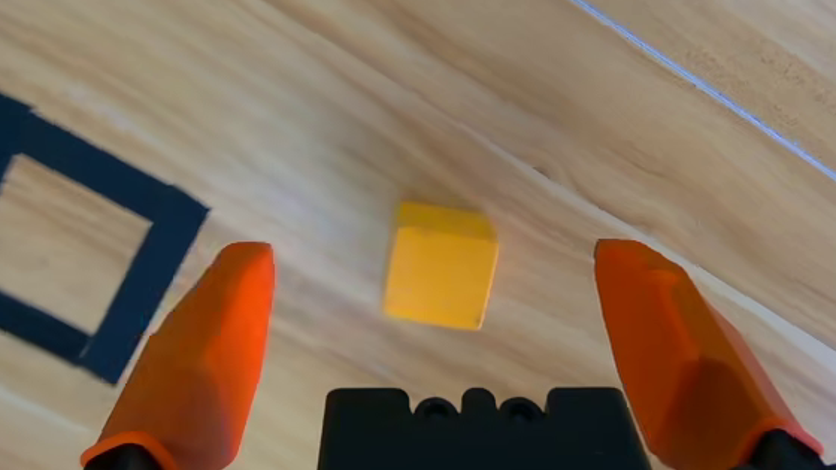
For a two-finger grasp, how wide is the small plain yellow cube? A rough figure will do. 4 cm
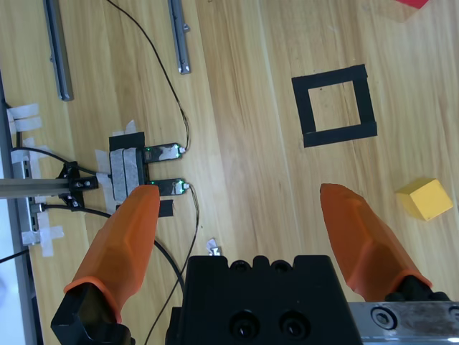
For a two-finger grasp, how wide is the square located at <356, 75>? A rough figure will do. 10 cm
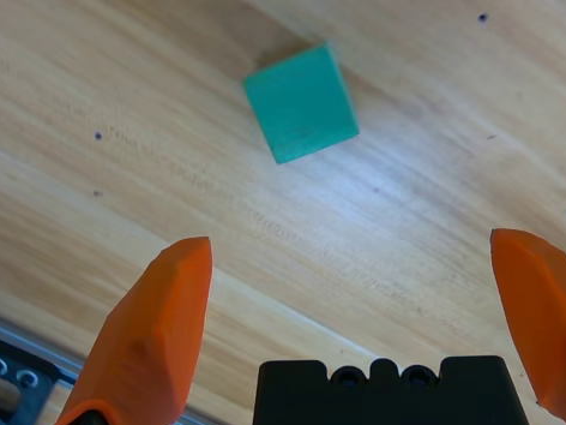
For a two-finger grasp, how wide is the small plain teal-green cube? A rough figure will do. 4 cm
